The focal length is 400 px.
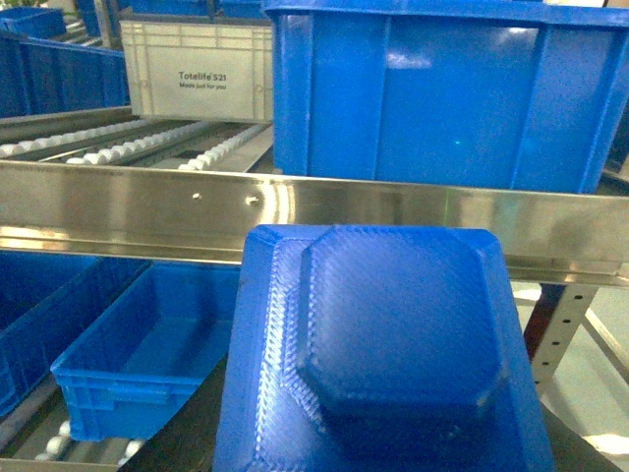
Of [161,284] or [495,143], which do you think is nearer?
[495,143]

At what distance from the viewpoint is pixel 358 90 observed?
36.0 centimetres

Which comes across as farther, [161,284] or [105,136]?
[161,284]

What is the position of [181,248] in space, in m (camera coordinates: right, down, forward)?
(-0.150, 0.002, 0.421)

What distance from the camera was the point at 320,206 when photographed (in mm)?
390

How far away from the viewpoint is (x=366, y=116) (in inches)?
14.51

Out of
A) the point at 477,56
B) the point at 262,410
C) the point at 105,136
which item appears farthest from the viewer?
the point at 105,136

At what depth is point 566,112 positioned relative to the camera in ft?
1.185

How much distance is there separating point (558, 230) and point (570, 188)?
0.043 metres

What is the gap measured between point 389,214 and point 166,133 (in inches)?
23.25

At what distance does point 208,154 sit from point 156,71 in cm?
52.7

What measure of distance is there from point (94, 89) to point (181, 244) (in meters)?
0.920

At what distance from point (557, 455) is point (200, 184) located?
0.374 m

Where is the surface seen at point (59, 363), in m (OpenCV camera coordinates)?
(-0.455, 0.203, 0.682)

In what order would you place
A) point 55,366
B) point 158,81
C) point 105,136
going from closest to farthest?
point 55,366, point 105,136, point 158,81

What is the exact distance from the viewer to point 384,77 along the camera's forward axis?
352 millimetres

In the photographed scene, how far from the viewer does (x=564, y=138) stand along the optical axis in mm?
371

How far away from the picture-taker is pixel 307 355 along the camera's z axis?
0.202ft

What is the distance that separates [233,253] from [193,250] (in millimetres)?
44

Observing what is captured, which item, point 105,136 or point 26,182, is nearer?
point 26,182

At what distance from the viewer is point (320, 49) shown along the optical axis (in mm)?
348

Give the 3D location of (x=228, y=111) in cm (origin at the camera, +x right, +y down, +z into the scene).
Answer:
(-24.1, -34.2, 100.7)

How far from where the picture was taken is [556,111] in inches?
14.23
